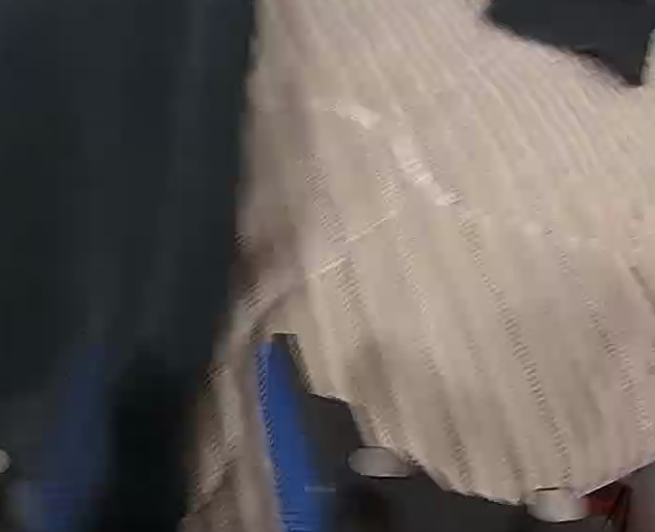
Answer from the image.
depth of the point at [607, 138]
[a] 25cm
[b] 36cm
a
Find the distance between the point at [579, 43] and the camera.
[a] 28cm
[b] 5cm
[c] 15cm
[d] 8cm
a
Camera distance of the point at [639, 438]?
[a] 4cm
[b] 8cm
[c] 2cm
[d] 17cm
d
